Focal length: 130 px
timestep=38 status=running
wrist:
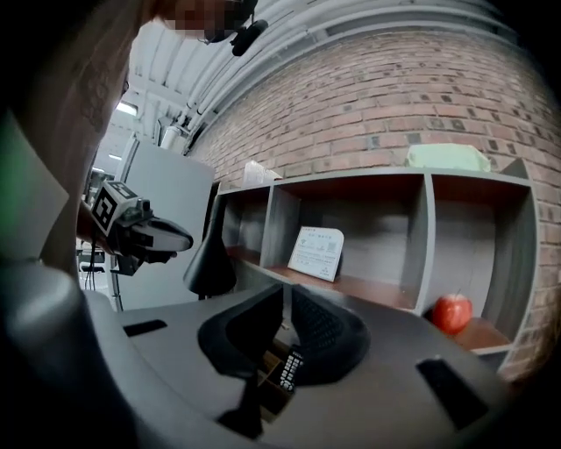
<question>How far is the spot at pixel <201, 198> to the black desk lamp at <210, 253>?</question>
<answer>Around 58.1 cm.</answer>
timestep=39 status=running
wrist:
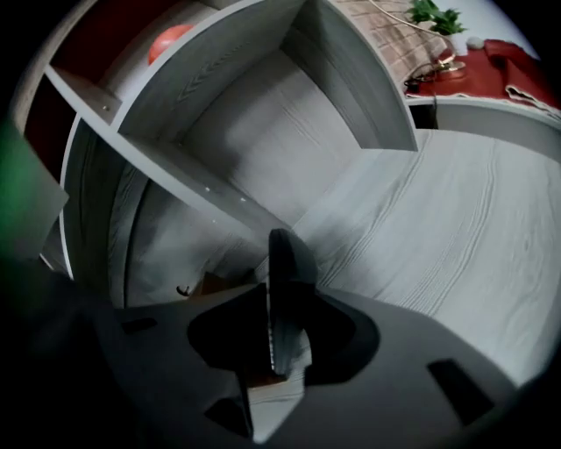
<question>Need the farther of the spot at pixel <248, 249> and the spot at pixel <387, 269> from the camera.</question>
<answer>Farther: the spot at pixel <248, 249></answer>
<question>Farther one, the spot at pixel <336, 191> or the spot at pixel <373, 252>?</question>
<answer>The spot at pixel <336, 191> is further away.</answer>
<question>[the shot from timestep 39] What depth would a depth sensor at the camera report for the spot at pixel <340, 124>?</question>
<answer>I'd say 21.5 cm.</answer>
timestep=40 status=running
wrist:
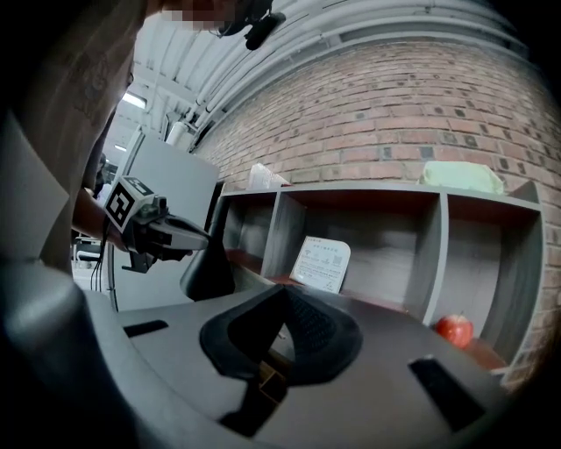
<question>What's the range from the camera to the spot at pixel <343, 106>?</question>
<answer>It's about 39.9 cm away.</answer>
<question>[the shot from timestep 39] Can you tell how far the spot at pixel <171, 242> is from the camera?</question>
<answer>Estimated at 22.6 cm.</answer>
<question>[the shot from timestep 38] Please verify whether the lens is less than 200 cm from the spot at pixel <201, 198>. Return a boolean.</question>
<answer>True</answer>
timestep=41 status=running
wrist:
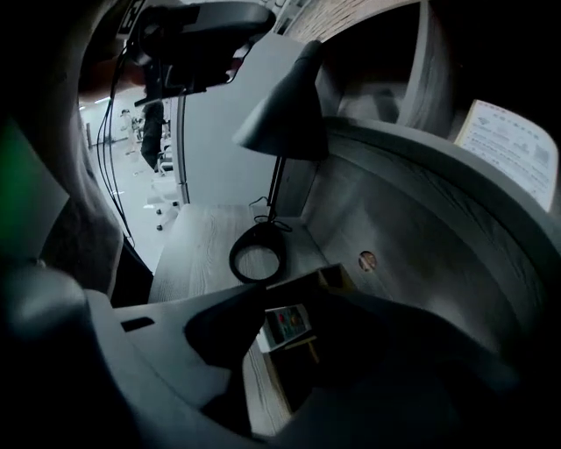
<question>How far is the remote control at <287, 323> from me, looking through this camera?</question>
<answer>Somewhere near 17.2 cm.</answer>
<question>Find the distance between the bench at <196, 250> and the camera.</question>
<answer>About 31.0 cm.</answer>
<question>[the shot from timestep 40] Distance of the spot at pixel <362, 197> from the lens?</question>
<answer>It's 22.4 cm away.</answer>
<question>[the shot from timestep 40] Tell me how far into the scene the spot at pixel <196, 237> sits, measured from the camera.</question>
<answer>Looks like 19.2 cm.</answer>
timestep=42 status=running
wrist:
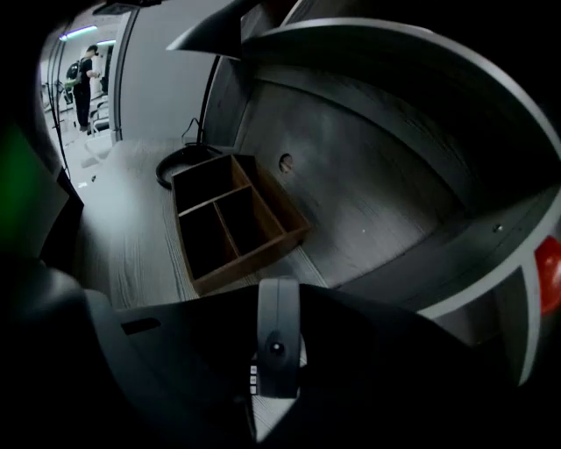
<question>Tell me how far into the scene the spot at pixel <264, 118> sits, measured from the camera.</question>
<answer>33.2 cm.</answer>
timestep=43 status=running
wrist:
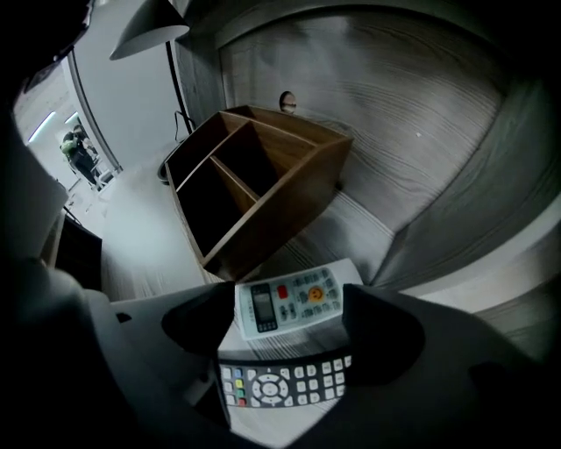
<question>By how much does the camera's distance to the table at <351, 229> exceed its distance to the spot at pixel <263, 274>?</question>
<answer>by 3.4 cm</answer>
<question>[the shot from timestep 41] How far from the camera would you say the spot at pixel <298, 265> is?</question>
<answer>36.1 cm.</answer>
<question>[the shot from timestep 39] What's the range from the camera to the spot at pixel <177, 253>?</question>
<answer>It's about 24.0 cm away.</answer>
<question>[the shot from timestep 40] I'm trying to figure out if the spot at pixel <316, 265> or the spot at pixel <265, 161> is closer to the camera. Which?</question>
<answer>That's the spot at pixel <316, 265>.</answer>
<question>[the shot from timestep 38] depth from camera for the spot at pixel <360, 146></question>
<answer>32.8 cm from the camera.</answer>
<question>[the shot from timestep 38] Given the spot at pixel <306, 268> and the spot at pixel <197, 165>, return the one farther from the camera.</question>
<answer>That's the spot at pixel <197, 165>.</answer>
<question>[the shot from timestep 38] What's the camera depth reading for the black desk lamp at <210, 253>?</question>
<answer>Close to 31.1 cm.</answer>
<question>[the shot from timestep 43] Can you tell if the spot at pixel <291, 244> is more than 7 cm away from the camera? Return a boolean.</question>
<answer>True</answer>
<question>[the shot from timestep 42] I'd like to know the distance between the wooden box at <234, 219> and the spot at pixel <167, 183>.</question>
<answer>About 20.7 cm apart.</answer>
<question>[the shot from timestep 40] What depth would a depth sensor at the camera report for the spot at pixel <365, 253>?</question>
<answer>Depth: 28.1 cm.</answer>
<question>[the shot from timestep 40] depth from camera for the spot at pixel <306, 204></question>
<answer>About 37.0 cm.</answer>
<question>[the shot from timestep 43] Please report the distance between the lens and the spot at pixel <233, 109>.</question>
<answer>15.7 cm from the camera.</answer>
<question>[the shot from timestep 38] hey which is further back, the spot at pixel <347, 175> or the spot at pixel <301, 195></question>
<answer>the spot at pixel <301, 195></answer>
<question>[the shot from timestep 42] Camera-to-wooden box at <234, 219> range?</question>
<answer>Estimated at 20.8 cm.</answer>
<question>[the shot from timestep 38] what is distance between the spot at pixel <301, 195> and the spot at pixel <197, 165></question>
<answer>Straight line: 71.8 cm.</answer>
